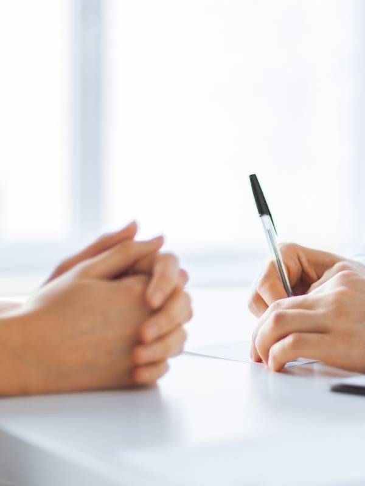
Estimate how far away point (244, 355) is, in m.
1.734
